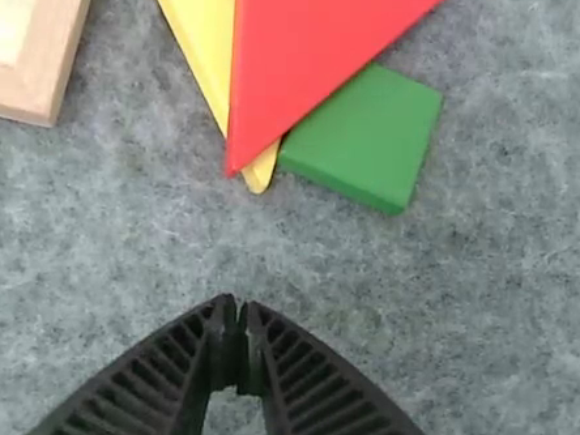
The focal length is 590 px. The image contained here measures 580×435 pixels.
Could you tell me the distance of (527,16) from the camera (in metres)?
0.18

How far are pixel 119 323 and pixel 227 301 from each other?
0.03m

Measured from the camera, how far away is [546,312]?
16.8cm

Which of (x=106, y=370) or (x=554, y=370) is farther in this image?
(x=554, y=370)

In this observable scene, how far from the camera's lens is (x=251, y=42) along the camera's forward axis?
0.14 metres

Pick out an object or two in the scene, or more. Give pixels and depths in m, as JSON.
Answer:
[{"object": "small green square", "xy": [363, 139], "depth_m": 0.156}, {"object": "large red triangle", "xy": [319, 11], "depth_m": 0.148}]

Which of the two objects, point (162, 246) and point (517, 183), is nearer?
point (162, 246)

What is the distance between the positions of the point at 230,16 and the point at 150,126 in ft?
0.11

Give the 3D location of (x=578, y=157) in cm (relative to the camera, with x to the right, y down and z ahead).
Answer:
(8.5, -1.8, 18.0)

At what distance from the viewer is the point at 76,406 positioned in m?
0.09

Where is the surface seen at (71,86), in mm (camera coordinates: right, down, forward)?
(-56, -33, 148)

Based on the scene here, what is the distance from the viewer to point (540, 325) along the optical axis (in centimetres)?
16.7

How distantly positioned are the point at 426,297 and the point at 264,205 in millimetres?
50

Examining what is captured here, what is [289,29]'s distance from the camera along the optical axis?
145 millimetres

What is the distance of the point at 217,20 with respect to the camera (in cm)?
14.6

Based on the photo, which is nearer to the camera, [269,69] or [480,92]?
[269,69]

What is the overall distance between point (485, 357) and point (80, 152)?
0.12m

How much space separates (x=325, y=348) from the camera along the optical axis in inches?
4.40
